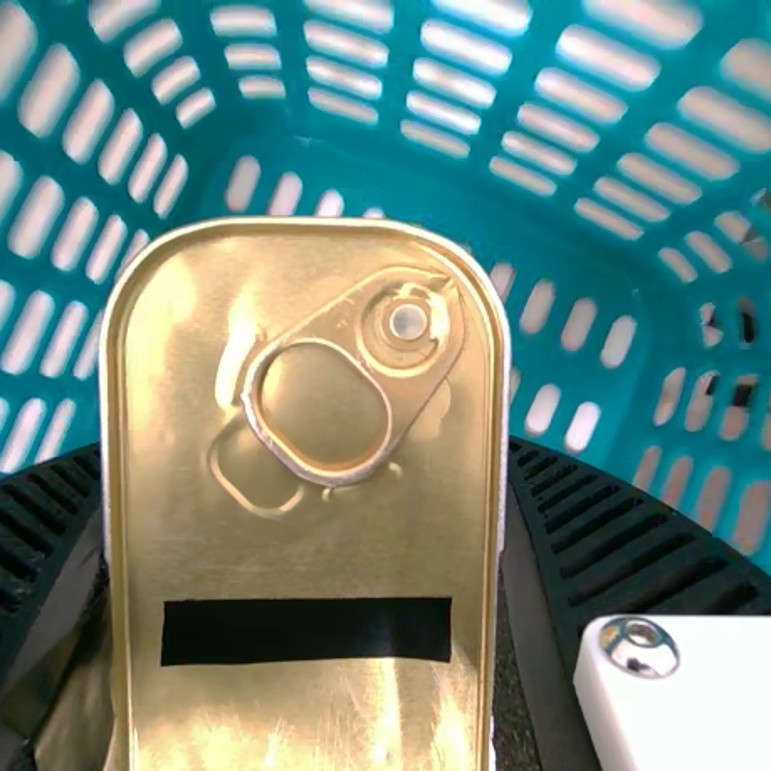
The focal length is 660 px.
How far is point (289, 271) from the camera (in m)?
0.09
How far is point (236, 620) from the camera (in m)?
0.09
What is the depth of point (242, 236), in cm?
9.1
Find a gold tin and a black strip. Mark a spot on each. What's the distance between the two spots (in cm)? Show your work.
Gold tin: at (304, 370), depth ≈ 9.3 cm
Black strip: at (204, 630), depth ≈ 9.3 cm
Offset across the image ≈ 4.0 cm
Depth offset = 9.3 - 9.3 = 0.0 cm
Straight-line distance = sqrt(offset across the image^2 + depth offset^2) = sqrt(4.0^2 + 0.0^2) = 4.0 cm
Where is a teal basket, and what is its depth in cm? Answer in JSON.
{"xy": [667, 175], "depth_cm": 19.4}
